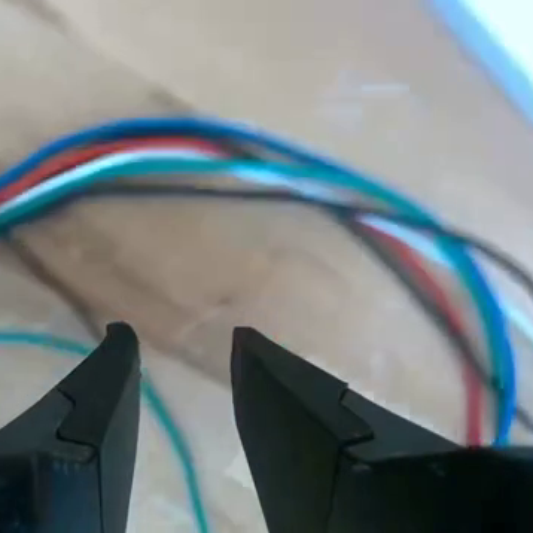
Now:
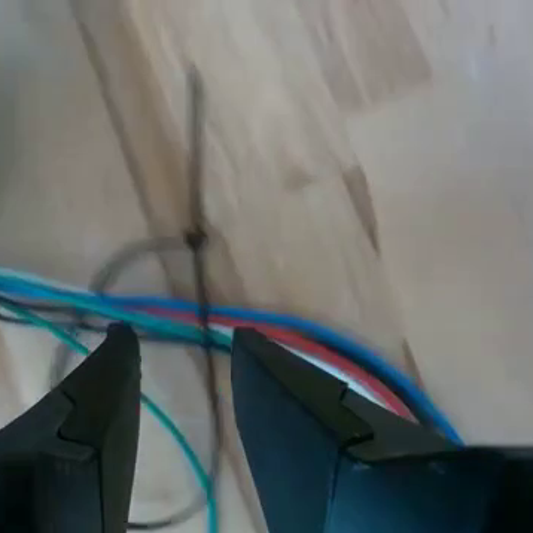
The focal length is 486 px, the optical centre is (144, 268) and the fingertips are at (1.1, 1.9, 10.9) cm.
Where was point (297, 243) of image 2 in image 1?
out of view
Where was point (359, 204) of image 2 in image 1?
out of view
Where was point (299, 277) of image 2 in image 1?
[22, 104]
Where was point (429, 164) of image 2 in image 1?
out of view
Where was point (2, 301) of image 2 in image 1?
out of view
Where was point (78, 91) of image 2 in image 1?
out of view
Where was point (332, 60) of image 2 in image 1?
out of view
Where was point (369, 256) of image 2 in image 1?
[67, 39]
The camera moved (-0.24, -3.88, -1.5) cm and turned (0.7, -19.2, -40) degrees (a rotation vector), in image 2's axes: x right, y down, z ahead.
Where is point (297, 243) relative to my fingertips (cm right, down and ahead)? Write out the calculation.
Match in image 1: out of view, so can't triangulate
Estimated depth ≈ 13.7 cm
Right of the camera = (x - centre x) × depth / focal length = (297 - 144) × 13.7 / 486 = 4.3 cm
Down from the camera = (y - centre y) × depth / focal length = (243 - 268) × 13.7 / 486 = -0.7 cm
From the fingertips = (right, down, depth) - fingertips = (4.3, -0.7, 13.7) - (1.1, 1.9, 10.9) = (3.2, -2.6, 2.8) cm
Between the fingers? no
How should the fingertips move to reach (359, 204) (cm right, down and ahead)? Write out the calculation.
Match in image 1: out of view, so can't triangulate
Estimated depth ≈ 13.0 cm
Right of the camera = (x - centre x) × depth / focal length = (359 - 144) × 13.0 / 486 = 5.8 cm
Down from the camera = (y - centre y) × depth / focal length = (204 - 268) × 13.0 / 486 = -1.7 cm
From the fingertips = (right, down, depth) - fingertips = (5.8, -1.7, 13.0) - (1.1, 1.9, 10.9) = (4.7, -3.6, 2.1) cm
Between the fingers? no
